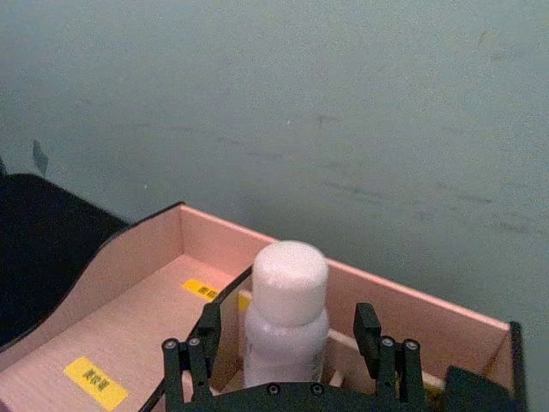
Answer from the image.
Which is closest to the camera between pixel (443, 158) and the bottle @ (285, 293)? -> The bottle @ (285, 293).
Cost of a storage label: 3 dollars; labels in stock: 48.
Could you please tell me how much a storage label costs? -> 3 dollars
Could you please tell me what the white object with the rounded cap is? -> A bottle
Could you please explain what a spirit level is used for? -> A spirit level is used to check whether a surface is perfectly horizontal or vertical.
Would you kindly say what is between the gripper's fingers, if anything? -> A white bottle
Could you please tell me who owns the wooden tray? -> I'm sorry, but the photo doesn't show who owns the tray.
